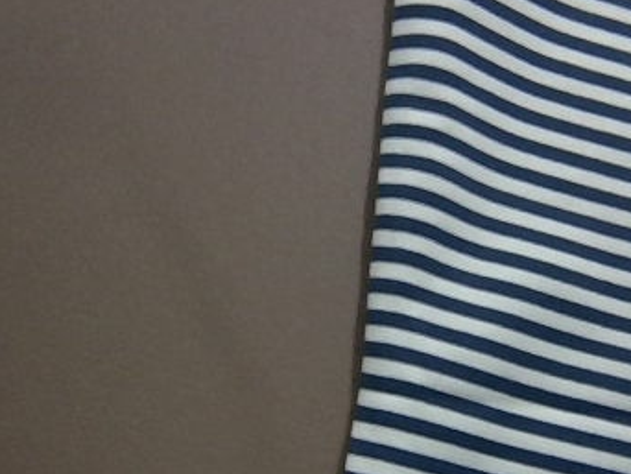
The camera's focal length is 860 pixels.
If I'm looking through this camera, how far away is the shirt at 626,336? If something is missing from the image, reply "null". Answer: 17.6 cm, roughly.
